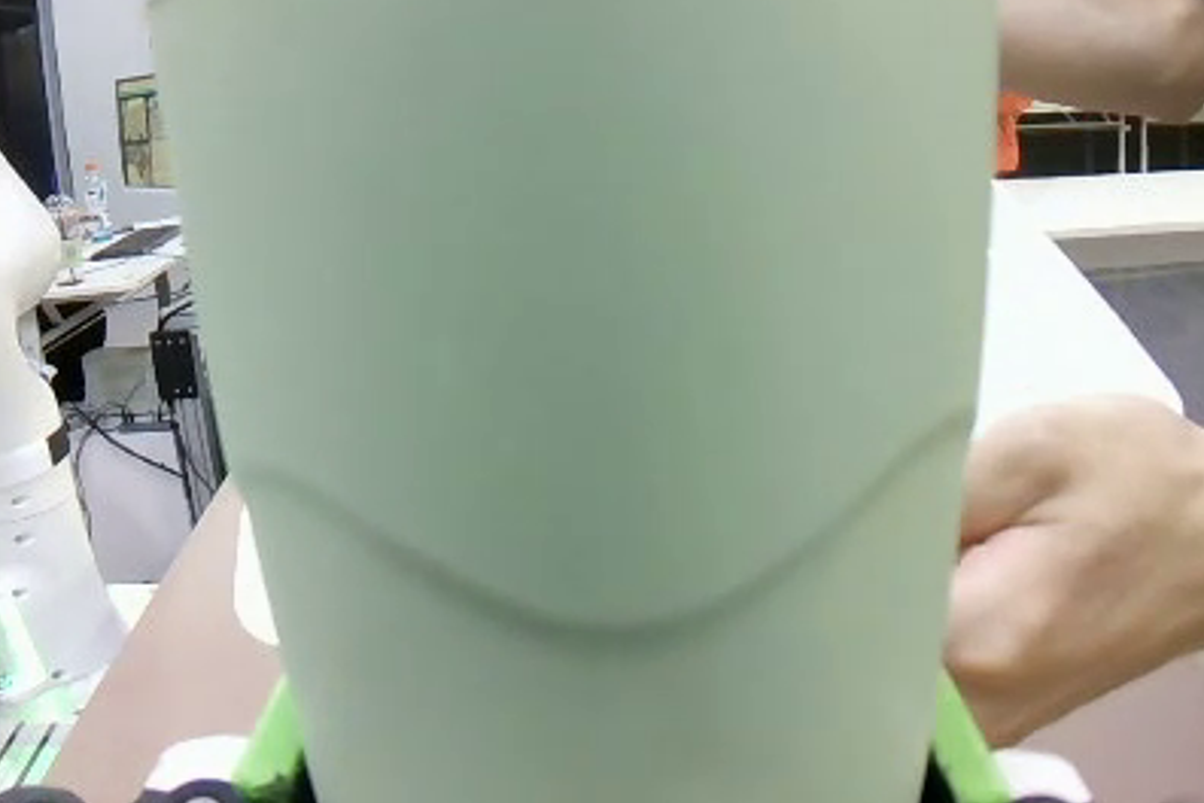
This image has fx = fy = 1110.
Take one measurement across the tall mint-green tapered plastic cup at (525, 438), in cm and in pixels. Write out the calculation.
Physical size ≈ 5.5 cm
Endpoints: (229, 438), (965, 438)
Size in pixels = 965 - 229 = 736 px
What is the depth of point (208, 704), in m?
0.587
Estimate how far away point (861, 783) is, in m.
0.082
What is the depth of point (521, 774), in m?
0.076
